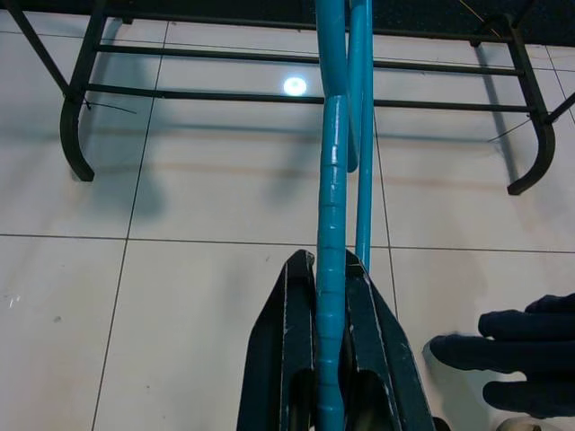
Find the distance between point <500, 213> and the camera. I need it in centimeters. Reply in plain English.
Seen from the camera, point <500, 213> lies at a depth of 86.6 cm.
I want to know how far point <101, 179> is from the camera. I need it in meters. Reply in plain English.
The camera sees point <101, 179> at a depth of 0.807 m.
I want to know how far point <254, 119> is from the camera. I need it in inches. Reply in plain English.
Measured from the camera, point <254, 119> is 35.5 in away.
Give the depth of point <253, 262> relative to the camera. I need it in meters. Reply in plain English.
The depth of point <253, 262> is 0.765 m.
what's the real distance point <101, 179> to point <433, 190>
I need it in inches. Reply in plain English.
From point <101, 179> to point <433, 190> it is 30.3 in.
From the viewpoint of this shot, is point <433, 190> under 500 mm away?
No
